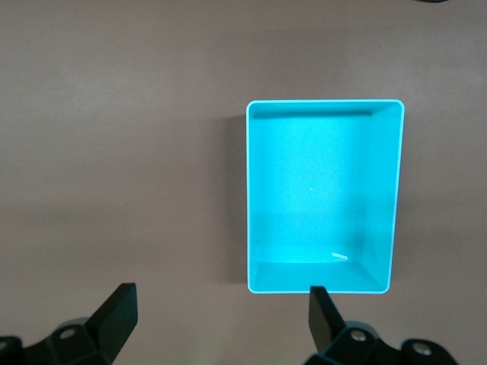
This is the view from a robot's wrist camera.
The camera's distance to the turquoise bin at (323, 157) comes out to 550 millimeters.
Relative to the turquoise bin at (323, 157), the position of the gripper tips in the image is lower.
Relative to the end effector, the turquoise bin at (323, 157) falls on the right.
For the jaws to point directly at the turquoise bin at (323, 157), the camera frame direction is up.
